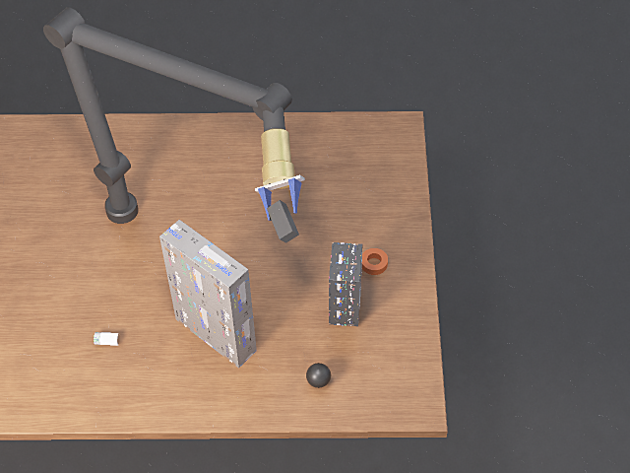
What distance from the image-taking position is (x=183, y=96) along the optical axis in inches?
161.48

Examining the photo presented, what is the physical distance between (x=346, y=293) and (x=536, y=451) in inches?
45.04

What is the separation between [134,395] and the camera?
2404 millimetres

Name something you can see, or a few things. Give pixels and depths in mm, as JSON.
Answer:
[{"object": "ball", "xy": [318, 374], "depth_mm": 2372}]

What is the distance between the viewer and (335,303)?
2.431 metres

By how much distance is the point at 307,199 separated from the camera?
2.706 metres

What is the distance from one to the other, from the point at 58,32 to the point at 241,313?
25.53 inches

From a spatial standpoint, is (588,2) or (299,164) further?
(588,2)

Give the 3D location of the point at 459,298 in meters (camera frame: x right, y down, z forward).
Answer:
(0.443, 0.189, 3.580)

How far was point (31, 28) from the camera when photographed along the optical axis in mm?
4317

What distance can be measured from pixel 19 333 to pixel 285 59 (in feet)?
6.485

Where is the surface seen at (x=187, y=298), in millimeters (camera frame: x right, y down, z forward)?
(-261, 126, 2382)

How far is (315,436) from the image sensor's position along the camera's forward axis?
236.5 cm

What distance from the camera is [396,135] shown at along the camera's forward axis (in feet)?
9.256

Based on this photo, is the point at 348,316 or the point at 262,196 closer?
the point at 262,196

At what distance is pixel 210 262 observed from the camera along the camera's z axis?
7.321ft

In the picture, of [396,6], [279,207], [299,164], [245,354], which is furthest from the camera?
[396,6]

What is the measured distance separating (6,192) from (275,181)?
78.7 centimetres
